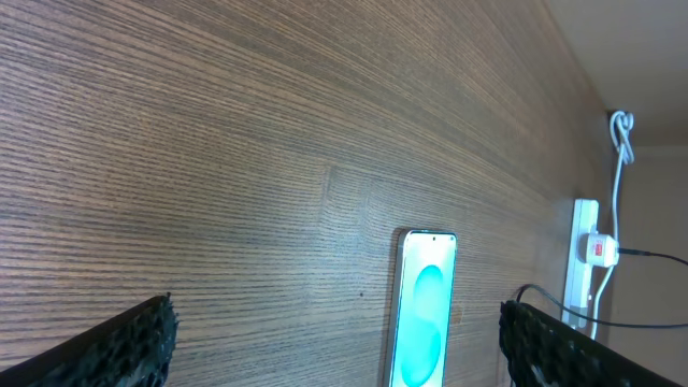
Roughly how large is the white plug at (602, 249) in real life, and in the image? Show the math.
Actual span ≈ 4.9 cm
Edges: (600, 266), (604, 234)
Apparent span = √((604 - 600)² + (266 - 234)²) = 32 px
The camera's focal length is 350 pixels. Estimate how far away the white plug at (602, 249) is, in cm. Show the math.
Distance from the camera = focal length · actual span / apparent span = 350 · 4.9 / 32 = 53.6 cm
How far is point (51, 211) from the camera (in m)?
0.12
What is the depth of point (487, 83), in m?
0.34
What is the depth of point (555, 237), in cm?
50.5
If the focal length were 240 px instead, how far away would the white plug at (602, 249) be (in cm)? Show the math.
Distance from the camera = focal length · actual span / apparent span = 240 · 4.9 / 32 = 36.8 cm
